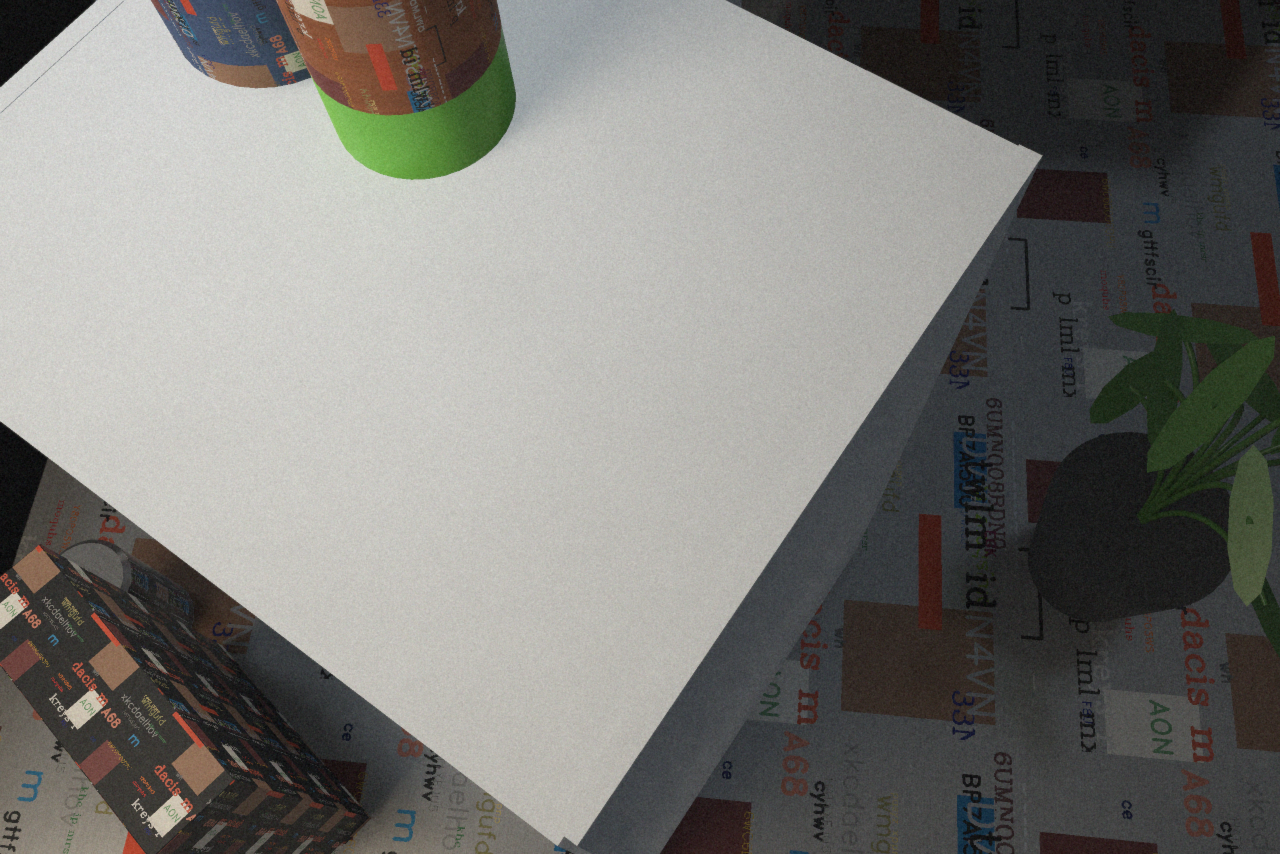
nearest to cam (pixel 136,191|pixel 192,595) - pixel 136,191
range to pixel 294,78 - 46.2 centimeters
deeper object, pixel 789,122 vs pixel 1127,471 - pixel 1127,471
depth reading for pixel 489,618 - 37.8 centimeters
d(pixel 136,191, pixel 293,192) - 6.5 centimeters
